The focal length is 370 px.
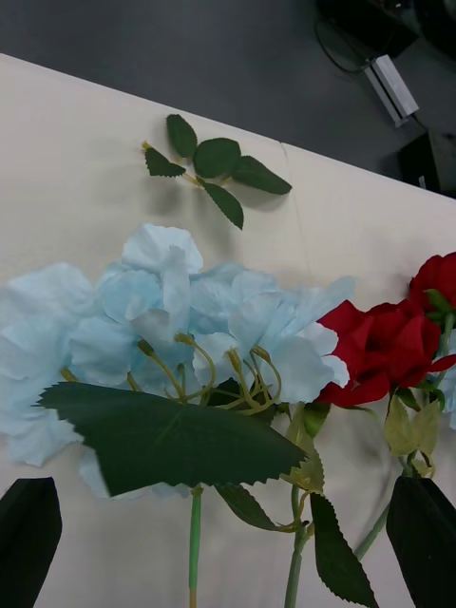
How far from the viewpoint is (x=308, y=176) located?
361 millimetres

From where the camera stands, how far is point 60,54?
3.673ft

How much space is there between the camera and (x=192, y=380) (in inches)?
6.12

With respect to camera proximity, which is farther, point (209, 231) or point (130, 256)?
point (209, 231)

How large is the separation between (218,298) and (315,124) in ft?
5.94

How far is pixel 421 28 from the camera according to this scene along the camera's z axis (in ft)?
8.88

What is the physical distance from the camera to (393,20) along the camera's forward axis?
6.736 ft

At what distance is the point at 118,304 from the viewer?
0.481 ft

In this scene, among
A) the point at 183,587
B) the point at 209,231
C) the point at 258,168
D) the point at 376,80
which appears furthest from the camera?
the point at 376,80

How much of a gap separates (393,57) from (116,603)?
2.95 m

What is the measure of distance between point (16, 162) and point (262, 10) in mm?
1992

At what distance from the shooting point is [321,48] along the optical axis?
1908 mm

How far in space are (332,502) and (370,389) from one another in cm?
10.7

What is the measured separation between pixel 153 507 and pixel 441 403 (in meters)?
0.23

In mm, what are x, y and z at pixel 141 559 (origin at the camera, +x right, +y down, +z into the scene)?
(-45, 136, 196)

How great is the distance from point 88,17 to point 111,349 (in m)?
1.49

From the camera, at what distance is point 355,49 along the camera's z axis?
2.10 metres

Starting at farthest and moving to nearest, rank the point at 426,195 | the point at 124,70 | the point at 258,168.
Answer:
the point at 124,70, the point at 426,195, the point at 258,168

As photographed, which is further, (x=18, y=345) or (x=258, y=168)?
(x=258, y=168)

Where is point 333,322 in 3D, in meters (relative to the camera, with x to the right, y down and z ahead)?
(0.066, 0.011, 0.228)

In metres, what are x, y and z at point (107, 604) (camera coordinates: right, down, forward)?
(-0.059, 0.149, 0.183)

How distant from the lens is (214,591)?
0.692ft

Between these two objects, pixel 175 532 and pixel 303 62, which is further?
pixel 303 62
